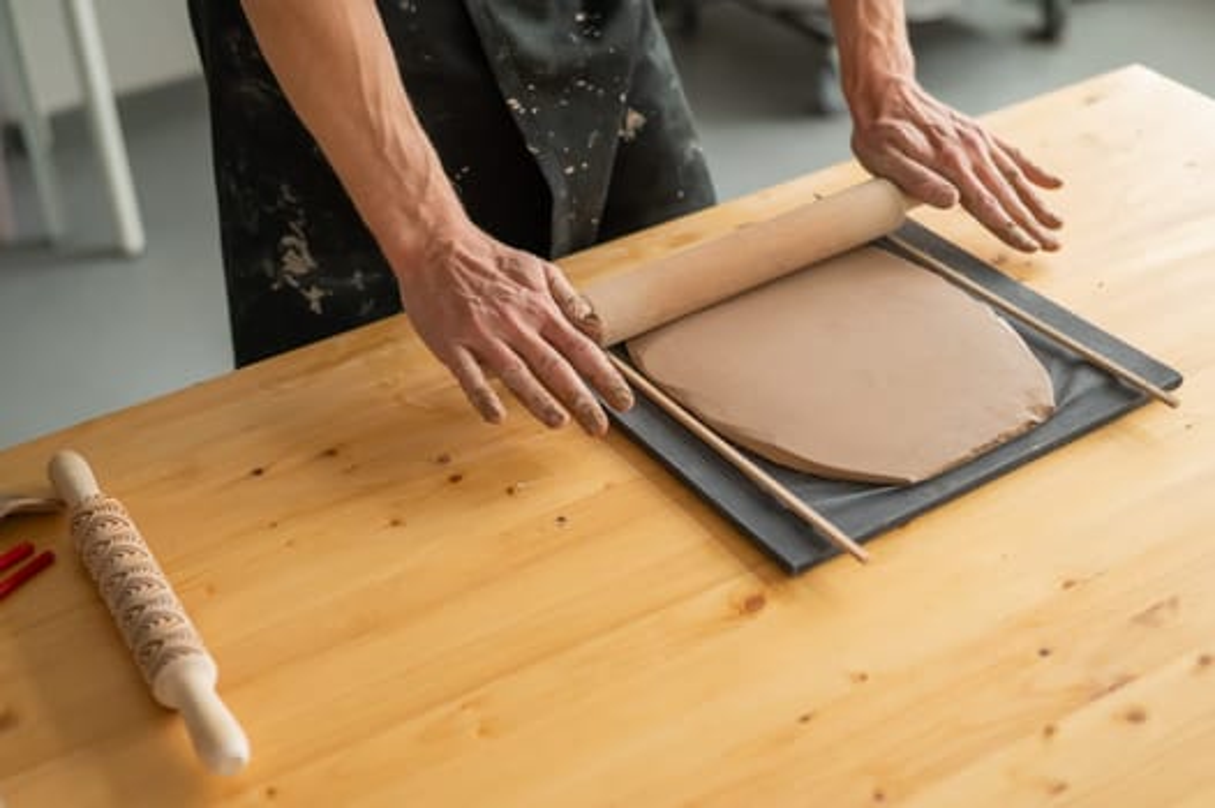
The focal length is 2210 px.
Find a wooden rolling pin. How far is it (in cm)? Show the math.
Pixel: (740, 259)
Edge pixels: (587, 319), (906, 197)
Size in the image = √((906 − 587)² + (319 − 197)²) = 342 px
Physical size ≈ 27.5 cm
Depth = focal length × physical size / size in the image = 2210 × 27.5 / 342 = 177.7 cm
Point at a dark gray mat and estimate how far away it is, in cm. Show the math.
Pixel: (911, 499)
Edge pixels: (707, 499), (1142, 352)
Size in the image = √((1142 − 707)² + (499 − 352)²) = 459 px
Physical size ≈ 33.8 cm
Depth = focal length × physical size / size in the image = 2210 × 33.8 / 459 = 162.7 cm
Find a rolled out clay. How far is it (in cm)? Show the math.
Pixel: (855, 372)
Edge pixels: (629, 349), (1049, 386)
Size in the image = √((1049 − 629)² + (386 − 349)²) = 422 px
Physical size ≈ 32.4 cm
Depth = focal length × physical size / size in the image = 2210 × 32.4 / 422 = 169.7 cm
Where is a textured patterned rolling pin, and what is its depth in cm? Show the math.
Pixel: (148, 615)
Edge pixels: (58, 453), (236, 772)
Size in the image = √((236 − 58)² + (772 − 453)²) = 365 px
Physical size ≈ 24.7 cm
Depth = focal length × physical size / size in the image = 2210 × 24.7 / 365 = 149.6 cm
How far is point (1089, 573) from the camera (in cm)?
153.7
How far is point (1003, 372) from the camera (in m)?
1.686
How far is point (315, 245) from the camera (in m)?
1.964
